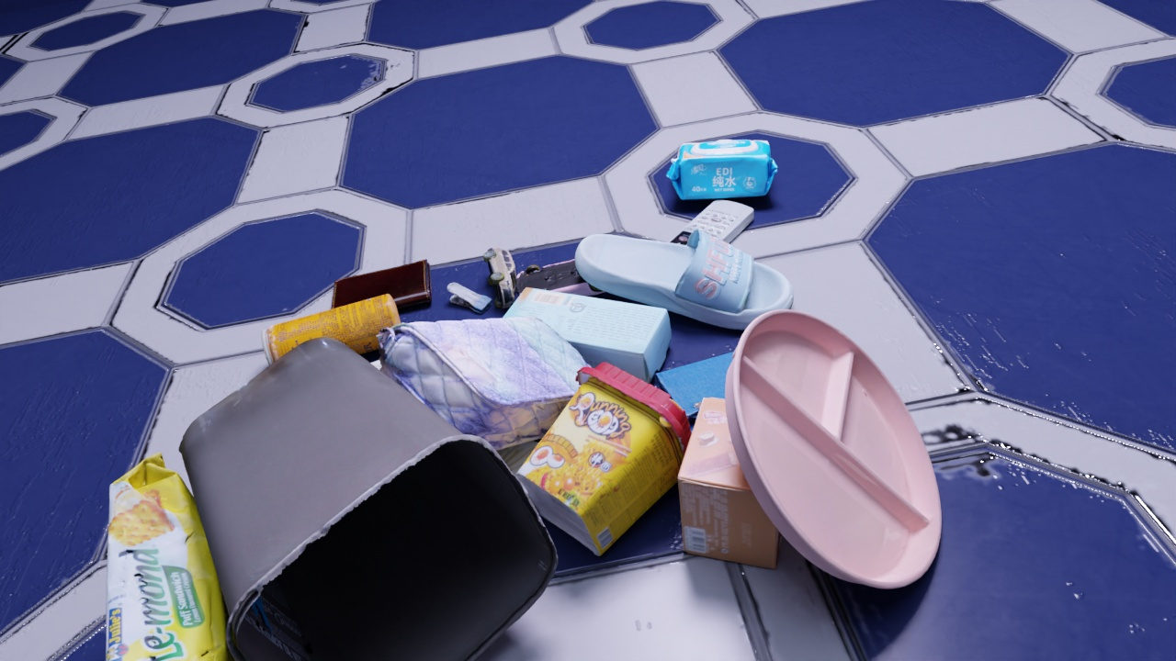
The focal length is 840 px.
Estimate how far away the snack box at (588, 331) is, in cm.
89.2
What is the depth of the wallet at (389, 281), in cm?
103.9
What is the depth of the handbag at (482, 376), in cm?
77.0
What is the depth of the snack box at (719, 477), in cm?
68.7
